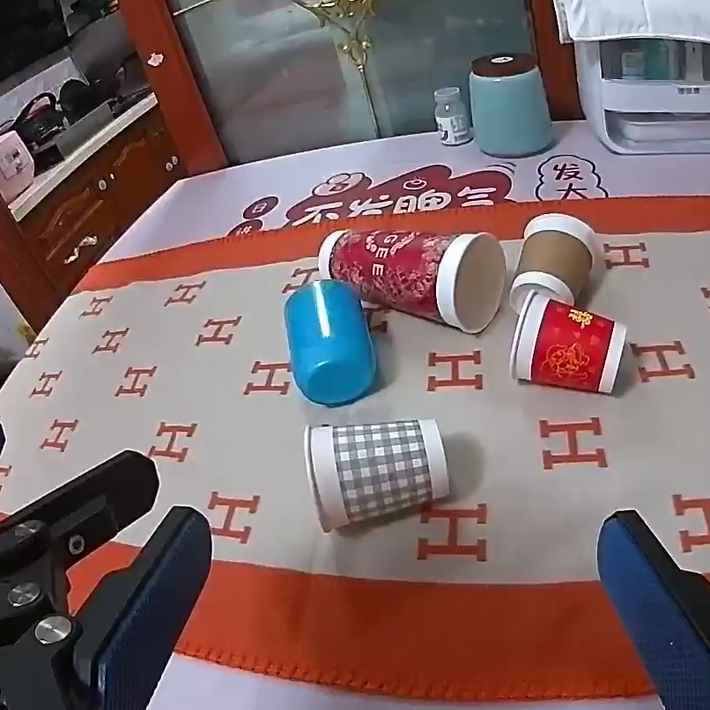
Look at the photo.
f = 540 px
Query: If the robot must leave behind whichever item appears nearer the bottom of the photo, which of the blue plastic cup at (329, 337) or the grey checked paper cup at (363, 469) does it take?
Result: The blue plastic cup.
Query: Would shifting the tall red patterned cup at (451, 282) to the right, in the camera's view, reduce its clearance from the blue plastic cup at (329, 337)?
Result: No.
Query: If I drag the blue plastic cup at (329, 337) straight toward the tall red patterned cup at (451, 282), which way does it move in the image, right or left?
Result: Right.
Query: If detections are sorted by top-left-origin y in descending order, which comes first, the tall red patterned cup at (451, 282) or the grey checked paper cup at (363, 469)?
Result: The grey checked paper cup.
